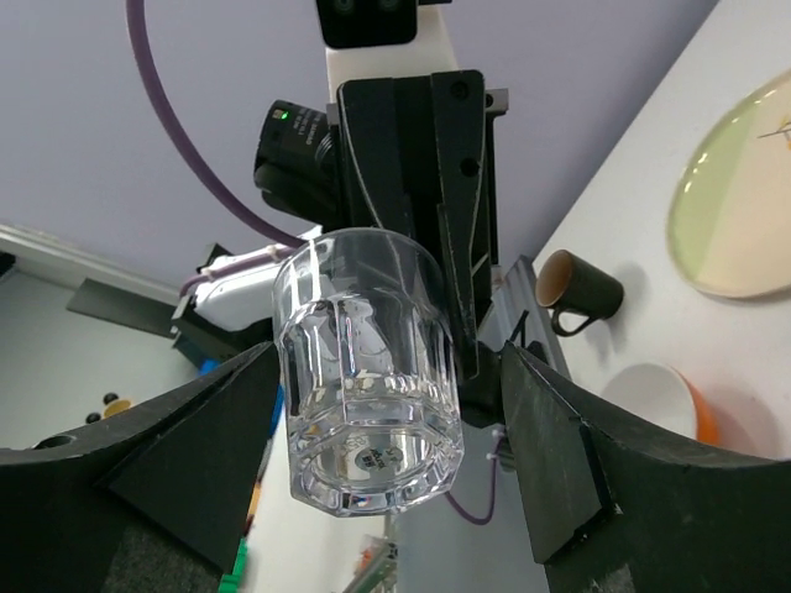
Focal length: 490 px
[request] The gripper should back off from the cup; which way should it move sideways? Format: JSON
[reply] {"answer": "left"}
[request] Looking at this shot, is the cream-and-pink plate at (729, 222) on the right side of the fingertips? Format: JSON
[reply] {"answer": true}
[request] Will the fingertips stop short of the cream-and-pink plate at (729, 222) if the gripper is pushed forward 0.12 m? Format: JSON
[reply] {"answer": true}
